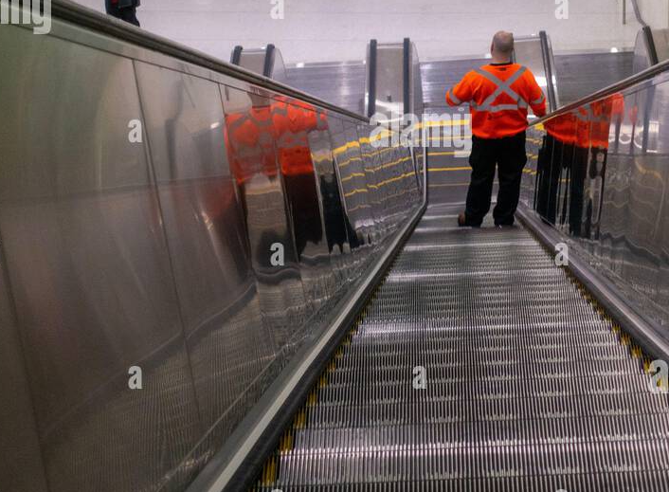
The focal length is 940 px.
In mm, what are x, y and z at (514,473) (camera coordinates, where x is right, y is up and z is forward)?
(537, -676, 2811)

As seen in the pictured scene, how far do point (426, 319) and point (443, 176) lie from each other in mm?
11796

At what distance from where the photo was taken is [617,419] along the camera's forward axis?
3207mm

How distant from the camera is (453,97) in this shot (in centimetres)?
831

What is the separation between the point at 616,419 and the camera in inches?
126

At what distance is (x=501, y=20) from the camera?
75.3ft

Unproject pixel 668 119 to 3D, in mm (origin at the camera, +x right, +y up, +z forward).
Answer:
(1600, 601, 4342)

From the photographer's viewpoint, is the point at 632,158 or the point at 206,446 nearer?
the point at 206,446

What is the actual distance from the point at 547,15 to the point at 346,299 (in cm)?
1935

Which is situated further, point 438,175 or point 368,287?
point 438,175

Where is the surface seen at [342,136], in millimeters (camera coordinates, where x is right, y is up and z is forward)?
(60, 788, 6757)

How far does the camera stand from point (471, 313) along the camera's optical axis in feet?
16.7

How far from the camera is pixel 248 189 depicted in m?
3.69

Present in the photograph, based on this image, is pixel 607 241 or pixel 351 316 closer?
pixel 351 316

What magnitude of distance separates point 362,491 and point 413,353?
63.2 inches

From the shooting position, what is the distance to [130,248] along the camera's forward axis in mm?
2392

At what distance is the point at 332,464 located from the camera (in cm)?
302

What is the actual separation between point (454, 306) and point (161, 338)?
2.98 m

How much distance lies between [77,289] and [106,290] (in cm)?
15

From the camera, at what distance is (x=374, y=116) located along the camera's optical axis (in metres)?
17.3

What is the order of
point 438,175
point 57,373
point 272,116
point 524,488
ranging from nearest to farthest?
point 57,373, point 524,488, point 272,116, point 438,175

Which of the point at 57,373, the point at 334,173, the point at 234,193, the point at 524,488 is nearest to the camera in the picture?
the point at 57,373

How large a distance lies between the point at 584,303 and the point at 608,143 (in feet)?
4.26
